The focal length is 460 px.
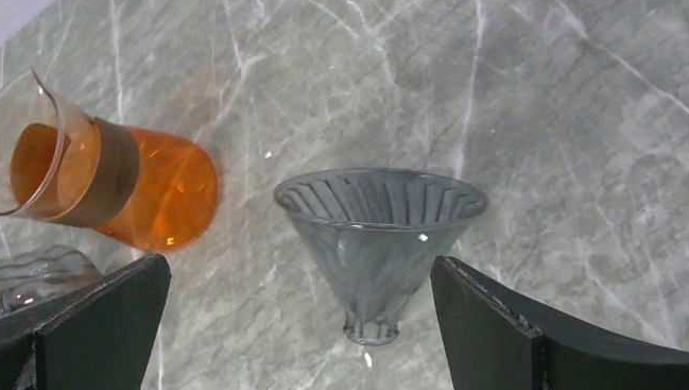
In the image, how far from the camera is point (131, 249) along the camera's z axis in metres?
0.349

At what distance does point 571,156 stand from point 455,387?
0.187 metres

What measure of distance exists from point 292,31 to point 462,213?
0.610ft

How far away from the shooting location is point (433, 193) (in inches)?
10.68

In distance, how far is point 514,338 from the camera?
3.52 inches

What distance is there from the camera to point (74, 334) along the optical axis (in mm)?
89

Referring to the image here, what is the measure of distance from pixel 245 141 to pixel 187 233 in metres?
0.078

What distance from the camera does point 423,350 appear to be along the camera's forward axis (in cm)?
27.0

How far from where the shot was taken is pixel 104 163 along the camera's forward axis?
0.243 meters

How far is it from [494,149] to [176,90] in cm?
24.7

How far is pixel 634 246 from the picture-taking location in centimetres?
24.9

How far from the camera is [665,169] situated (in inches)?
9.93

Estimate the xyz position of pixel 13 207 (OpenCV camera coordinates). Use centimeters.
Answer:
(-18.0, 0.7, 23.8)

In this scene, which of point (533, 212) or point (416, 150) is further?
point (416, 150)

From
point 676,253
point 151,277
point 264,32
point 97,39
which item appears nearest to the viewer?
point 151,277

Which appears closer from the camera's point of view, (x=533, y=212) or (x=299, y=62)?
(x=533, y=212)

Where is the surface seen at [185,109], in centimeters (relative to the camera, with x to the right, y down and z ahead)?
(-12.6, -6.7, 35.9)
